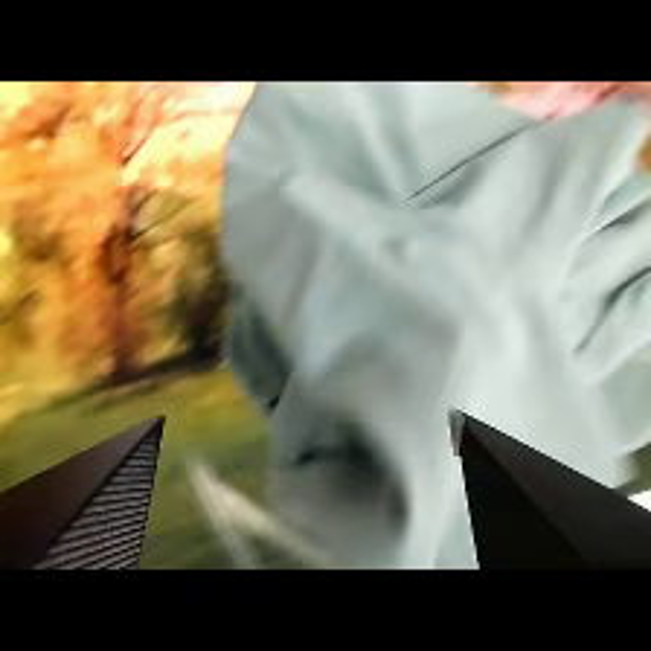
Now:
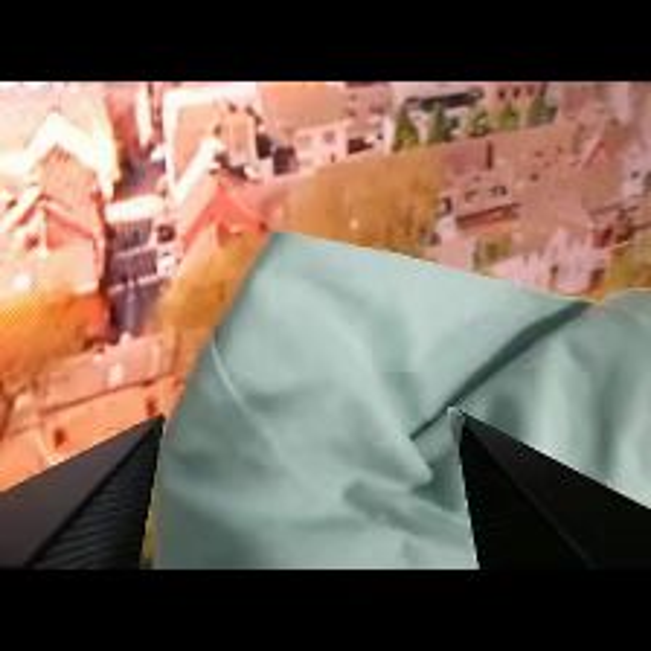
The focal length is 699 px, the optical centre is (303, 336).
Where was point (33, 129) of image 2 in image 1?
out of view
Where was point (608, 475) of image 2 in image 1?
[544, 226]
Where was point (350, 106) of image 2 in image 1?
out of view
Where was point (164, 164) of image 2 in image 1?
out of view
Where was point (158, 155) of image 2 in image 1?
out of view
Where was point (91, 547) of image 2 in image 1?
on the gripper
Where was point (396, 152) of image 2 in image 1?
out of view
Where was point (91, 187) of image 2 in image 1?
out of view
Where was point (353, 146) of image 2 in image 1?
out of view
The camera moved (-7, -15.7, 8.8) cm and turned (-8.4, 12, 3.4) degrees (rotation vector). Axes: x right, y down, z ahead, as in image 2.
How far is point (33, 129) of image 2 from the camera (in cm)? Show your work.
Match in image 1: out of view, so can't triangulate
Estimated depth ≈ 16.3 cm
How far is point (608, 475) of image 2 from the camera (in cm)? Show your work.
Match in image 1: (544, 226)
Lens distortion: small
Corrected for the turn = (544, 226) rotated by (8.4, -12, -3.4) degrees = (385, 116)
Shift in y = 116 − 475 = -359 px
Pixels from centre = 116 − 336 = -220 px
Depth = (focal length × move down − pixels from centre × move ahead) / shift = (699 × (-15.7) − (-220) × 8.8) / (-359) = (-10974.3 − (-1936)) / (-359) = -9038.3 / (-359) = 25.2 cm
